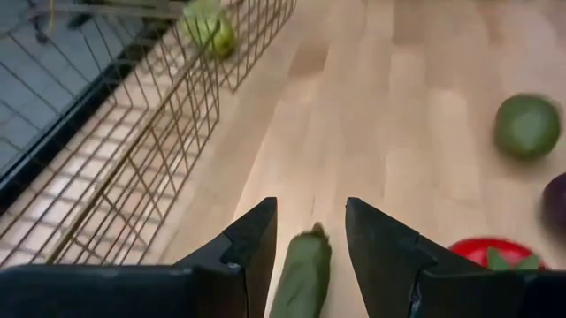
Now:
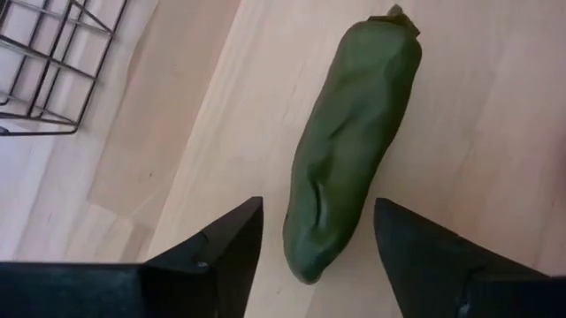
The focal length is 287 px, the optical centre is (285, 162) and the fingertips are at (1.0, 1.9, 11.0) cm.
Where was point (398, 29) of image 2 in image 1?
[319, 240]
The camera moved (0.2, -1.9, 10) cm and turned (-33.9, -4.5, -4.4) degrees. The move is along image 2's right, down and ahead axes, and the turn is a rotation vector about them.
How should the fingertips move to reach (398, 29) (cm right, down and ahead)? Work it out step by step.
In image 1: (319, 240)
Lens distortion: small
Without the rotation = (319, 240) rotated by (33.9, 4.5, 4.4) degrees = (344, 68)
Disparity in x = 344 − 398 = -54 px
Pixels from centre = 344 − 285 = 59 px
Depth = (focal length × move right − pixels from centre × move ahead) ÷ disparity = (287 × 0.2 − 59 × 10) ÷ (-54) = (57.4 − 590) ÷ (-54) = -532.6 ÷ (-54) = 9.9 cm
Right of the camera = (x − centre x) × depth ÷ focal length = (398 − 285) × 9.9 ÷ 287 = 3.9 cm
Down from the camera = (y − centre y) × depth ÷ focal length = (29 − 162) × 9.9 ÷ 287 = -4.6 cm
Offset = (right, down, depth) − fingertips = (3.9, -4.6, 9.9) − (1.0, 1.9, 11.0) = (2.9, -6.5, -1.1) cm
Between the fingers? no
